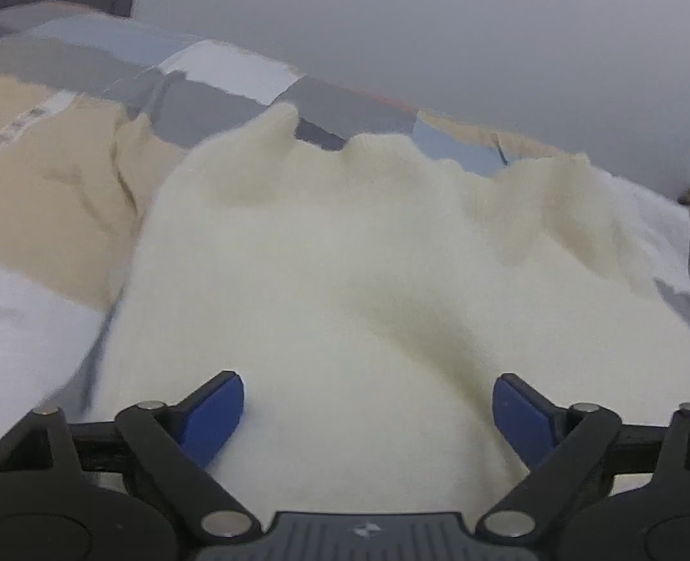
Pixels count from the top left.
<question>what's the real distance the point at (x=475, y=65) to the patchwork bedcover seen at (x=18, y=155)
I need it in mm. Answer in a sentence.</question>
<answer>My estimate is 1094 millimetres.</answer>
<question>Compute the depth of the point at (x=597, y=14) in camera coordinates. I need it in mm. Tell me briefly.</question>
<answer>Estimated at 951 millimetres.</answer>
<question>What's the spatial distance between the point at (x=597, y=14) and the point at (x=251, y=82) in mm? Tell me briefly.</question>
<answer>Around 939 millimetres.</answer>
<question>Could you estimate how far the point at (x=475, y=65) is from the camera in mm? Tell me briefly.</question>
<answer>Depth: 1112 millimetres.</answer>
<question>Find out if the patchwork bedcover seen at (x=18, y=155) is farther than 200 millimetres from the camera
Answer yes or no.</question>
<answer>yes</answer>
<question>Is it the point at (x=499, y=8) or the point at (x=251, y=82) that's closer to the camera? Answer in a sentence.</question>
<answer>The point at (x=251, y=82) is the nearer one.</answer>
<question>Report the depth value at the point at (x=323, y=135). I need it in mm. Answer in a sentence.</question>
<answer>It's roughly 544 millimetres from the lens.</answer>
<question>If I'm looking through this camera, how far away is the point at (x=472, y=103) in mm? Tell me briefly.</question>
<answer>About 1172 millimetres.</answer>
